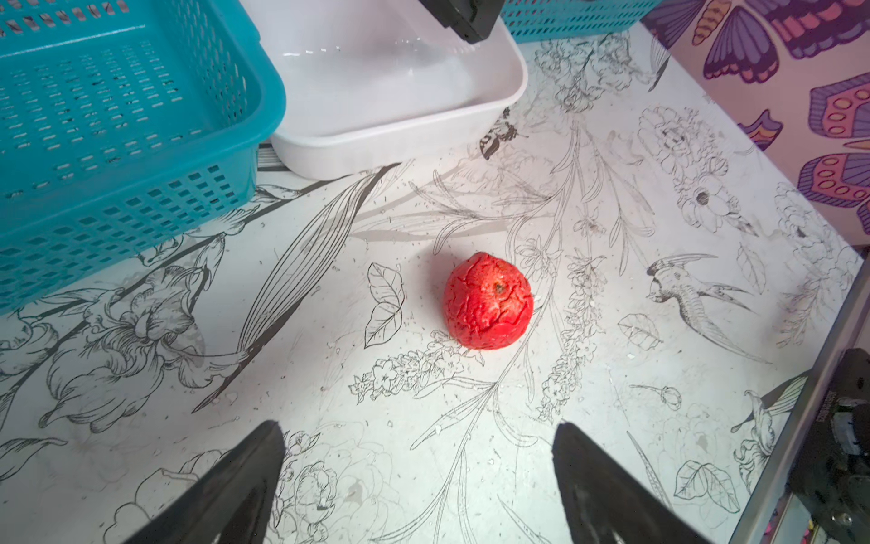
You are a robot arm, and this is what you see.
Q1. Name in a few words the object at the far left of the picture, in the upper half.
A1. A teal plastic basket

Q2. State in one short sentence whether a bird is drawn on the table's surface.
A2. Yes, a bird is drawn on it.

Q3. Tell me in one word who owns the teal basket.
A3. Unknown

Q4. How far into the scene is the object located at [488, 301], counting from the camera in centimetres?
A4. 20.5 centimetres

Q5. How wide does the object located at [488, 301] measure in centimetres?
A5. 6.3 centimetres

